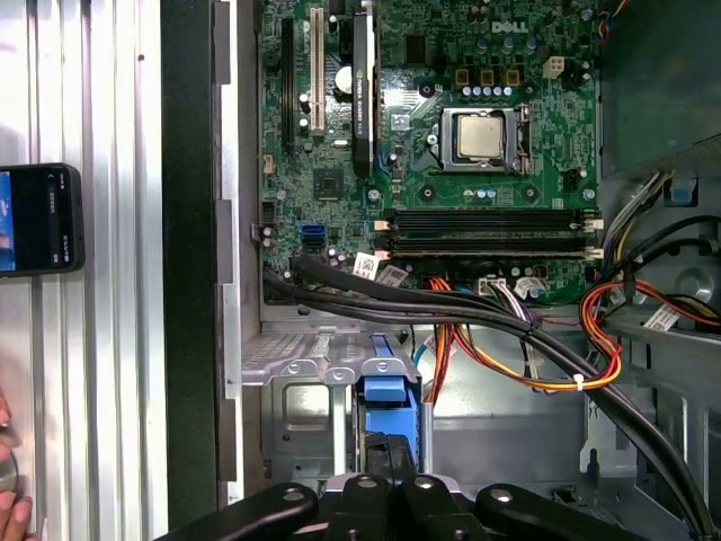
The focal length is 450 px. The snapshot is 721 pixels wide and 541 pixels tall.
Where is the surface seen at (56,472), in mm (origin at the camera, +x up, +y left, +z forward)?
(-149, 230, 334)

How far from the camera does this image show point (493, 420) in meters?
0.339

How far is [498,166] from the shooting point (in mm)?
316

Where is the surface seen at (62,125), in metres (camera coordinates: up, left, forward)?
(0.113, 0.225, 0.331)

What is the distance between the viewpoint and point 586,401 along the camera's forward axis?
11.02 inches

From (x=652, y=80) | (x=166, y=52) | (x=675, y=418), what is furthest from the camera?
(x=652, y=80)

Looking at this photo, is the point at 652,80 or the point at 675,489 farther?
the point at 652,80

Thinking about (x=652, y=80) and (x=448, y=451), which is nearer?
(x=652, y=80)

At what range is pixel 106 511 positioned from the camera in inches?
13.17

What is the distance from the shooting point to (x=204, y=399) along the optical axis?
0.535ft

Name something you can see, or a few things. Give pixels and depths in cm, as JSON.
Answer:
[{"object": "phone", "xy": [39, 221], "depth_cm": 31.9}, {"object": "disk", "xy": [383, 383], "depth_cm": 17.9}]

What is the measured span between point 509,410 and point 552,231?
139 mm

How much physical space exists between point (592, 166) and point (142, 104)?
0.337 m

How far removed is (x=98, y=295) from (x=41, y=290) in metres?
0.044

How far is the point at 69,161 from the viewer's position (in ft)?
1.084

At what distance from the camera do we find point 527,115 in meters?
0.318

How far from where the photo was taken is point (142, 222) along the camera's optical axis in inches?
13.11

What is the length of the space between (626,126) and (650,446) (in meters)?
0.207
